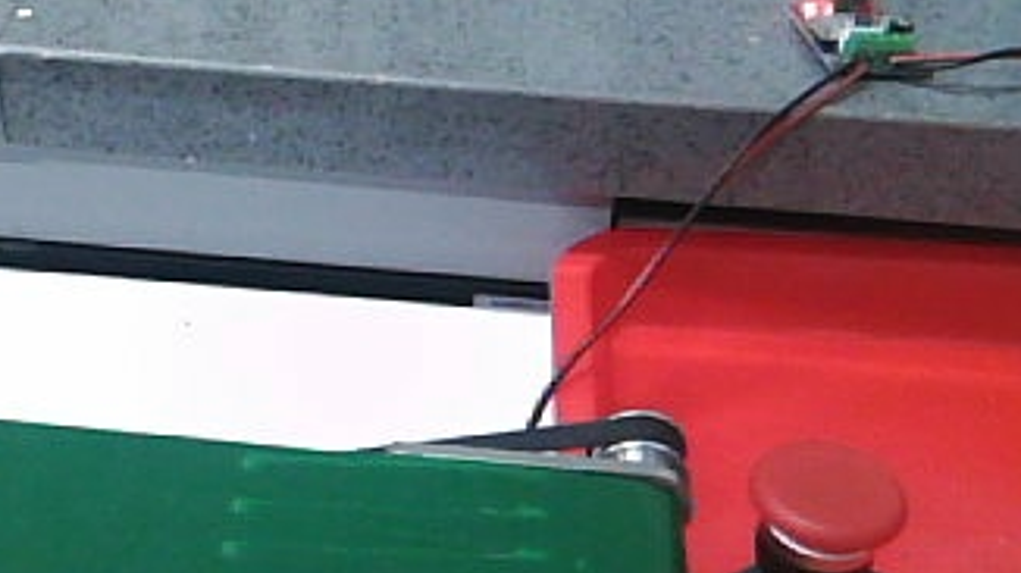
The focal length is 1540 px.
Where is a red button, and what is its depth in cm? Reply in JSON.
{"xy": [834, 499], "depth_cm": 38.3}
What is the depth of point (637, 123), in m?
0.513
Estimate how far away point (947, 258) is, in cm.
53.6
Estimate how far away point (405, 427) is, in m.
0.524
